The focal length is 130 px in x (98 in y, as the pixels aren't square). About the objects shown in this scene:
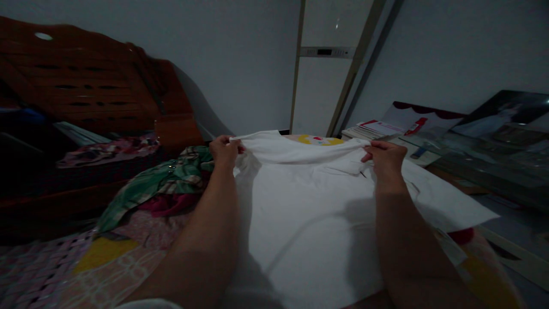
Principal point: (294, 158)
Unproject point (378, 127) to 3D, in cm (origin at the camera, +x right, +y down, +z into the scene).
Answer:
(56.1, -27.6, 90.1)

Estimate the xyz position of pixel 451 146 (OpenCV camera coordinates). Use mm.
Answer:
(753, -76, 648)

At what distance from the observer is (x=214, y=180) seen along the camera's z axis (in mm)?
287

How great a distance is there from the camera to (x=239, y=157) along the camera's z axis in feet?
1.385

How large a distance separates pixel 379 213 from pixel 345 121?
1419 mm

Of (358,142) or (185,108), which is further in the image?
(185,108)

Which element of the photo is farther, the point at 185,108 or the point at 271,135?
the point at 185,108

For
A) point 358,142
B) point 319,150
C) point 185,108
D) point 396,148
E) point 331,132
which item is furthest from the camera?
point 331,132

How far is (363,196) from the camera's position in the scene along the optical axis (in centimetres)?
35.7

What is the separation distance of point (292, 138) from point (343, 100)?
0.746 metres

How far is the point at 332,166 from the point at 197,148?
413mm

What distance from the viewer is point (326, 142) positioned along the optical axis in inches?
25.19

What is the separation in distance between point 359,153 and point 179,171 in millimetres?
445

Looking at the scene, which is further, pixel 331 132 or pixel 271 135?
pixel 331 132

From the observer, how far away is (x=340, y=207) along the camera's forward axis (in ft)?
1.085

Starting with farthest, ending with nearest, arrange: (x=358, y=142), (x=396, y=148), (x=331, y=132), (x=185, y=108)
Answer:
(x=331, y=132) > (x=185, y=108) > (x=358, y=142) > (x=396, y=148)

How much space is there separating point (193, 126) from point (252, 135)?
412 millimetres

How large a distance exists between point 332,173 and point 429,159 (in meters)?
0.716

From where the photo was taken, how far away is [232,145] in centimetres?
34.8

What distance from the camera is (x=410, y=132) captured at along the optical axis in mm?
990

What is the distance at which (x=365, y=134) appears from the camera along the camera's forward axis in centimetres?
90.3

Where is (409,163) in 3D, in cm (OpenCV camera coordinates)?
(37.0, 2.2, 43.6)

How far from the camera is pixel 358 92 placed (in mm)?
1238
